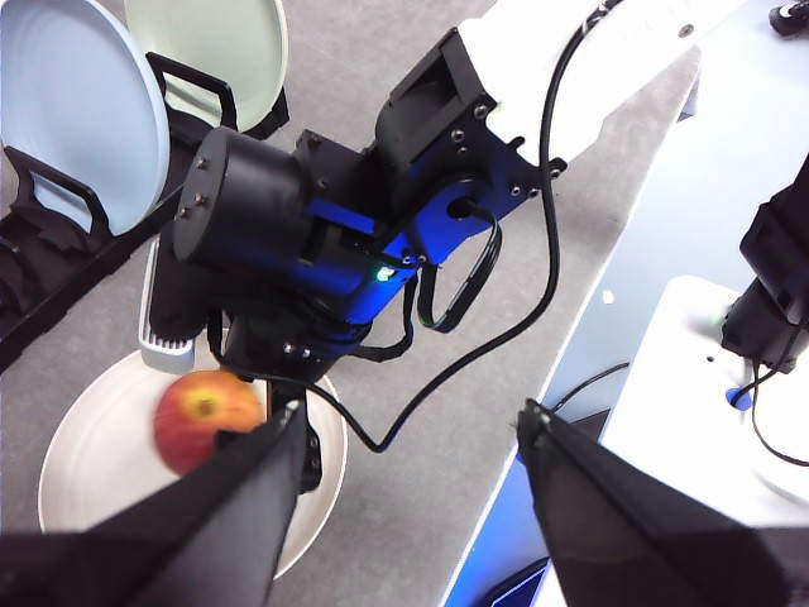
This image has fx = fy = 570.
For the TCP to aim directly at the plate at pixel (x=103, y=467), the required in-plane correction is 8.5 in left and 6.9 in down.
For the fingers to line up with the apple, the hand should shift 5.0 in left.
The forward offset of the apple from the gripper's fingertips along the gripper's pointing direction is 7.5 in.
